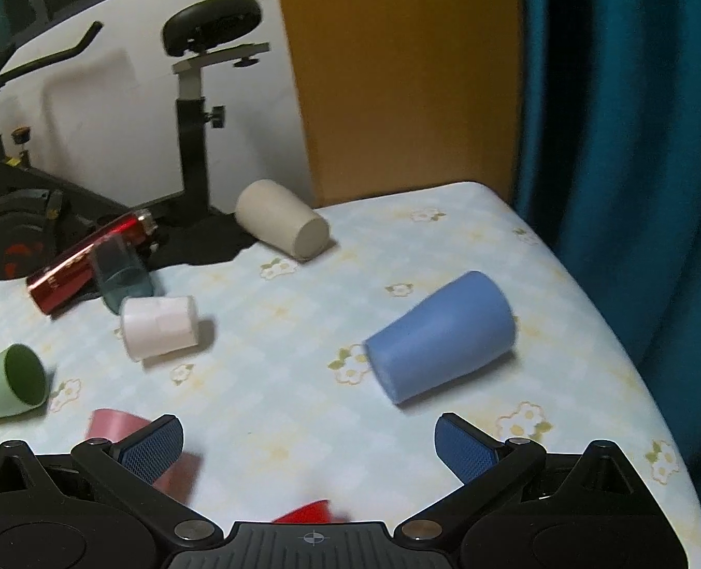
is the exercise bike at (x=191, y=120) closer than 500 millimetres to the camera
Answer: no
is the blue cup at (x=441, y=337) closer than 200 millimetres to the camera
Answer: no
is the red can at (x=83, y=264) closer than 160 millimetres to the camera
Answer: no
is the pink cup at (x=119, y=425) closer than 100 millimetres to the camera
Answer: no
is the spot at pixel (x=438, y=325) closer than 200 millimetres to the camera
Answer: no
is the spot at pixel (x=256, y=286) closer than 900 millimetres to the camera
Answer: yes
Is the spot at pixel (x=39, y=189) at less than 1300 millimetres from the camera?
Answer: yes
